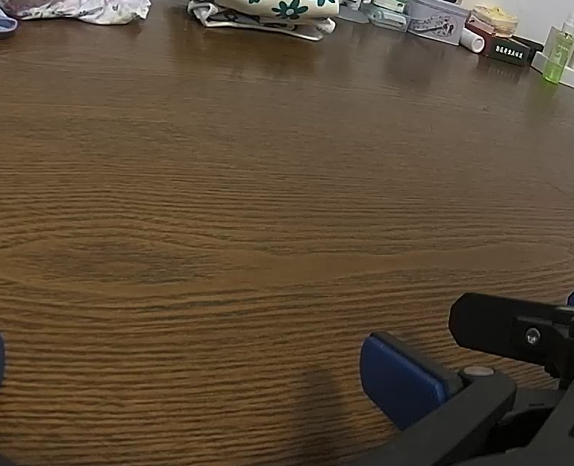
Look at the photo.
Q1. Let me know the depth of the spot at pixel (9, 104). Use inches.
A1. It's roughly 10.8 in from the lens.

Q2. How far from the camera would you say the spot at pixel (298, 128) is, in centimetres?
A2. 34.8 cm from the camera.

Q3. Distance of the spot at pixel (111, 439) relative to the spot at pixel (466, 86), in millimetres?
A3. roughly 567 mm

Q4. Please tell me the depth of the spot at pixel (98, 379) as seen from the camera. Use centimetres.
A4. 15.3 cm, roughly.

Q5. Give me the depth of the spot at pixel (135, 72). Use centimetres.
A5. Depth: 36.1 cm.

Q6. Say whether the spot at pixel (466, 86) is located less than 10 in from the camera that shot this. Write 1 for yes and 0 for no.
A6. 0

